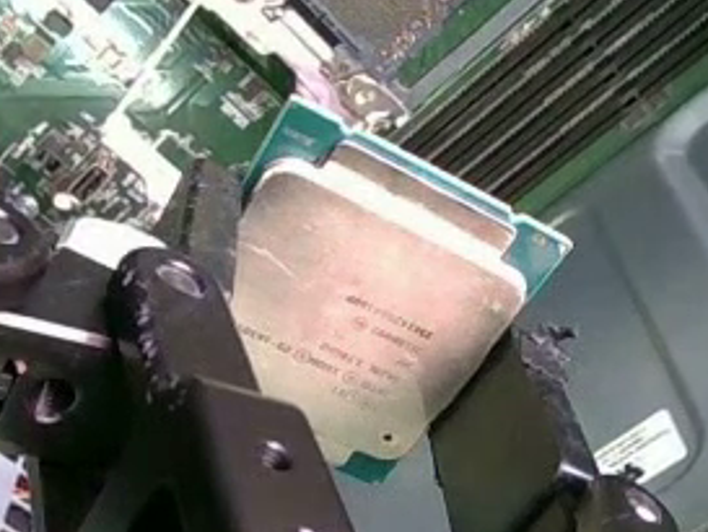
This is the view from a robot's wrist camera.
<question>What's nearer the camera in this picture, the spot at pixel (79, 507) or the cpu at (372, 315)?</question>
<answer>the spot at pixel (79, 507)</answer>
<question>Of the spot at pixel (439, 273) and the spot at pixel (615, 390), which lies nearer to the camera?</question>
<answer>the spot at pixel (439, 273)</answer>
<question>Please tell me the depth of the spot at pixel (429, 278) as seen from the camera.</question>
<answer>5.7in</answer>
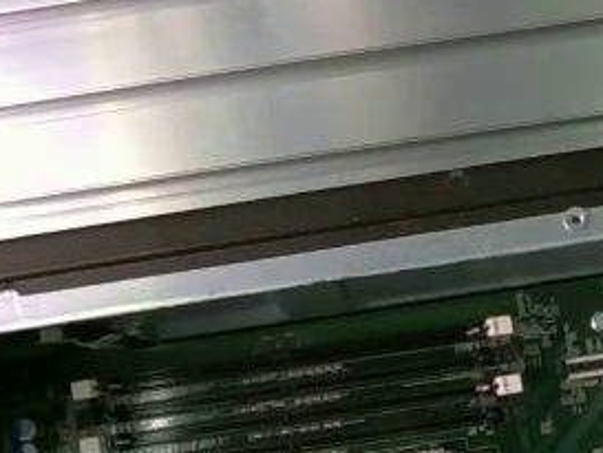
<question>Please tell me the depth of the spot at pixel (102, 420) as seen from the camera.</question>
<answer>12.2in</answer>
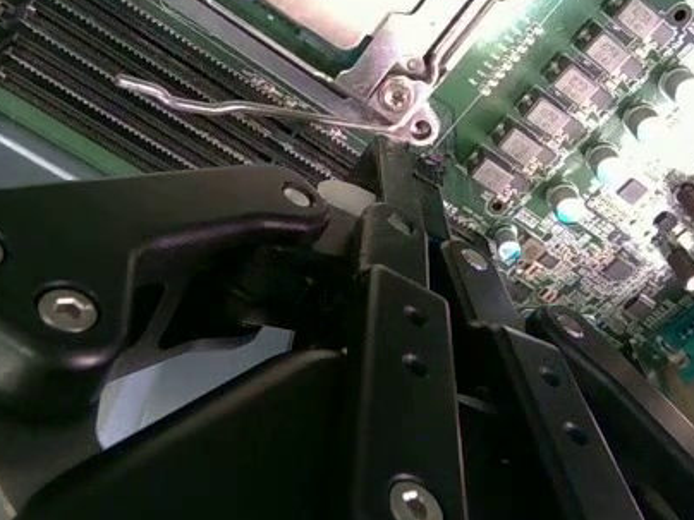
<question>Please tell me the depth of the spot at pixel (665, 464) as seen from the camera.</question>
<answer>3.8in</answer>
